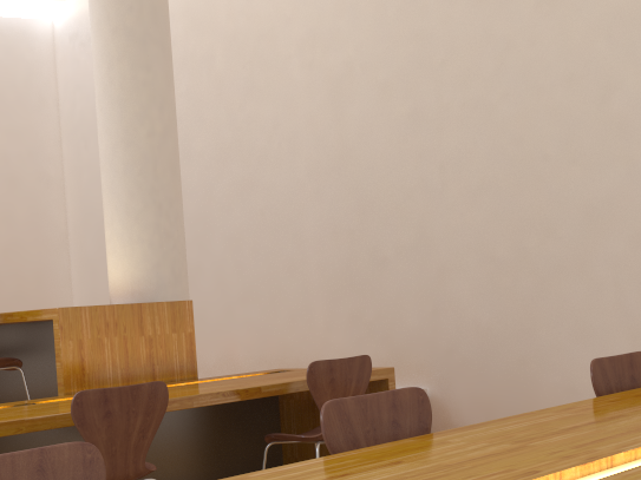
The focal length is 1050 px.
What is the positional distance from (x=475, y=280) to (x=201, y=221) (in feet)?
7.90

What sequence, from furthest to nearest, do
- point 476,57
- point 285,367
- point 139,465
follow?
point 285,367
point 476,57
point 139,465

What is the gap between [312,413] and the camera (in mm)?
5120

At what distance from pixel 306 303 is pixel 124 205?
6.10ft

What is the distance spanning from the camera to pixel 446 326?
20.2ft

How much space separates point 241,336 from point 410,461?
17.9 feet

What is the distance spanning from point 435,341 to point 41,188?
4.01 meters

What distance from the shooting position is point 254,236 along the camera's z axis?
726 centimetres

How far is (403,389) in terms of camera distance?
2.51 meters

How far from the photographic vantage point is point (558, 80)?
569cm

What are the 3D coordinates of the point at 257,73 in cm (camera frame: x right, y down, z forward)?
(-43, -113, 724)

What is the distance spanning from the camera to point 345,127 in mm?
6699

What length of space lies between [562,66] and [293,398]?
2253 millimetres

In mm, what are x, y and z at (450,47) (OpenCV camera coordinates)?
(740, -1098, 6156)

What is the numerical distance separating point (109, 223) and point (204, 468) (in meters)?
1.44

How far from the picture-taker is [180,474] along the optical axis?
4.76 m

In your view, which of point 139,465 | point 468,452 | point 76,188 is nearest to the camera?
point 468,452

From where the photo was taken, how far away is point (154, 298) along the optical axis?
17.7 feet

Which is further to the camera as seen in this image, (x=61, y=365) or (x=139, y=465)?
(x=61, y=365)

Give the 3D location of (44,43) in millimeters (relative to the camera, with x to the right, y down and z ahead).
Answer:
(-2327, -1657, 8839)

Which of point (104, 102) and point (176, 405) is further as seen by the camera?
point (104, 102)

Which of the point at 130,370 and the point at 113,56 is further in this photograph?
the point at 113,56

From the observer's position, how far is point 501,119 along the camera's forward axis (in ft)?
19.4
